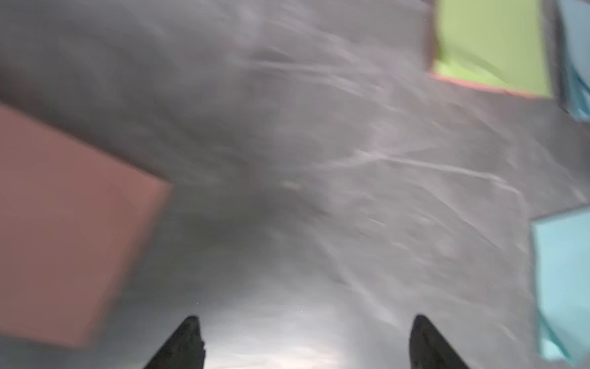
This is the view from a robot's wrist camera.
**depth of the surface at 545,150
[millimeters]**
201 mm.

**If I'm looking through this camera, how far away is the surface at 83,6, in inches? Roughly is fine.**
4 in.

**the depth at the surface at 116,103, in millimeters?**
109 mm.

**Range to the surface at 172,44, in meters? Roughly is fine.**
0.11 m.

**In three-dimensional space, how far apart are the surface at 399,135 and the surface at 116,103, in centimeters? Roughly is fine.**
12 cm.

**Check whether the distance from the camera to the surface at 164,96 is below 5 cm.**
Nope.

